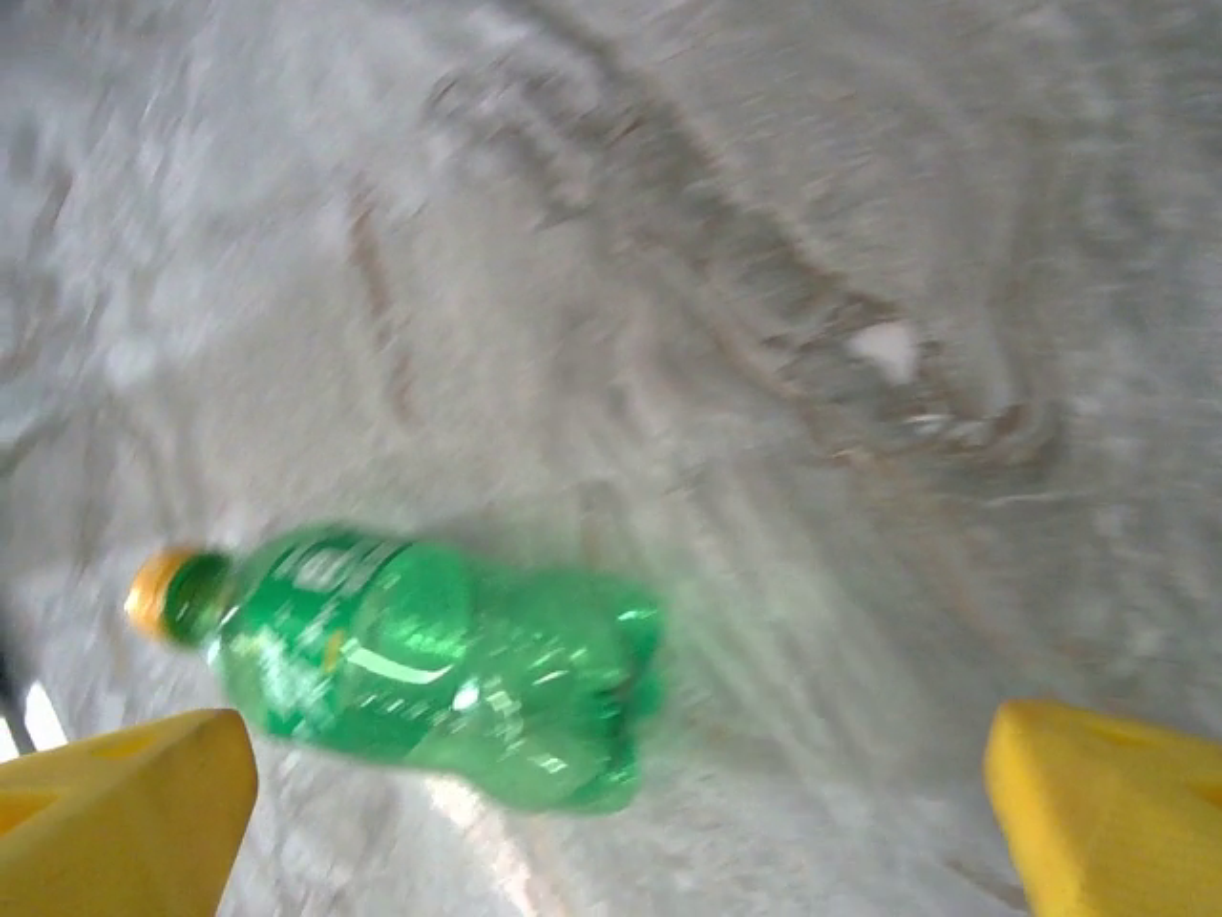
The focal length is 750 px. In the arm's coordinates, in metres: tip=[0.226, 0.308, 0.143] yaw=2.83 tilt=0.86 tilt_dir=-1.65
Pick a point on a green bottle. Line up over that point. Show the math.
Green bottle: pixel (375, 648)
Going straight down, the gripper lands at: (739, 752)
Offset right in the picture ≈ -0.079 m
Offset up in the picture ≈ 0.025 m
Picture right, in the arm's axes = (cos(yaw), sin(yaw)) = (cos(2.83), sin(2.83)) = (-0.952, 0.307)
Picture up, in the arm's axes = (-sin(yaw), cos(yaw)) = (-0.307, -0.952)
Move = offset right × picture right + offset up × picture up = -0.079 × (-0.952, 0.307) + 0.025 × (-0.307, -0.952) = (0.068, -0.048) m
Goal = tip + move = (0.226, 0.308) + (0.068, -0.048) = (0.294, 0.260) m
Length of the move = √(0.068² + (-0.048)²) = 0.083 m
Lined up to begin with (within 0.02 m)? 0.083 ≥ 0.02, so no
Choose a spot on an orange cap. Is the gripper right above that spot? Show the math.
Orange cap: pixel (149, 587)
Going straight down, the gripper lands at: (739, 752)
Offset right in the picture ≈ -0.166 m
Offset up in the picture ≈ 0.048 m
Picture right, in the arm's axes = (cos(yaw), sin(yaw)) = (cos(2.83), sin(2.83)) = (-0.952, 0.307)
Picture up, in the arm's axes = (-sin(yaw), cos(yaw)) = (-0.307, -0.952)
Move = offset right × picture right + offset up × picture up = -0.166 × (-0.952, 0.307) + 0.048 × (-0.307, -0.952) = (0.143, -0.097) m
Goal = tip + move = (0.226, 0.308) + (0.143, -0.097) = (0.369, 0.211) m
Length of the move = √(0.143² + (-0.097)²) = 0.173 m
Lined up (within 0.02 m)? 0.173 ≥ 0.02, so no
